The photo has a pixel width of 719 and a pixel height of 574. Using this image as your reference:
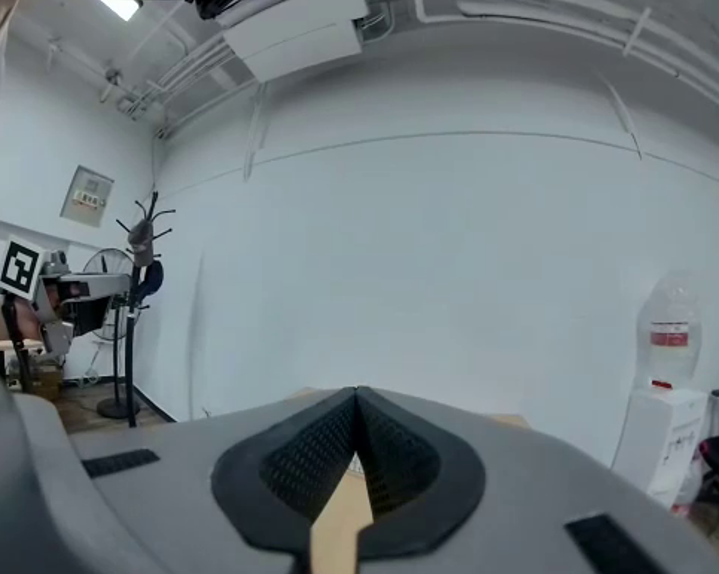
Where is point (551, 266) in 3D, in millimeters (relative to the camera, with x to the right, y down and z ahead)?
(860, -82, 829)

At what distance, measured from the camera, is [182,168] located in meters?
1.806

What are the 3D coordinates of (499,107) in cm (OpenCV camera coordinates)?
(82.1, -103.6, 96.5)

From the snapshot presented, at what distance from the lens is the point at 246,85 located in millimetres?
1492

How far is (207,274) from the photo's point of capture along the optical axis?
1.435 meters

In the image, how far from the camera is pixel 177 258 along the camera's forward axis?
5.230ft

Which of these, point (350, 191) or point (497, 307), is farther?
point (350, 191)

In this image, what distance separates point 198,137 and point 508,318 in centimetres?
307.2

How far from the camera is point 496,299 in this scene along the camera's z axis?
2.925ft

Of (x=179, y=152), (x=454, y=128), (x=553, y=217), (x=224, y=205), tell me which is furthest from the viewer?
(x=179, y=152)

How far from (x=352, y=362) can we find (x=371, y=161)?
106.9cm

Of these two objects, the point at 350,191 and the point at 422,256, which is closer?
the point at 422,256

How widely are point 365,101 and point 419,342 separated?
1.518 m

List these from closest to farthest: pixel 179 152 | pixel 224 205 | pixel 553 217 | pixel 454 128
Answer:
pixel 553 217, pixel 454 128, pixel 224 205, pixel 179 152

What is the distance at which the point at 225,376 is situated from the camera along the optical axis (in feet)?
4.201

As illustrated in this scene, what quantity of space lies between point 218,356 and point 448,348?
1387mm

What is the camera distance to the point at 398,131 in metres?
1.126

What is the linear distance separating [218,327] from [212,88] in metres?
2.440

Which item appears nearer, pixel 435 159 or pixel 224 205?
pixel 435 159

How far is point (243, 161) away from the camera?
1.484 metres

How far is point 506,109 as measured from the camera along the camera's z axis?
95.0 centimetres

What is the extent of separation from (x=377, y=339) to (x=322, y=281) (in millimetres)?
402

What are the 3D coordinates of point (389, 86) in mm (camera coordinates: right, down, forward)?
(204, -1344, 1195)
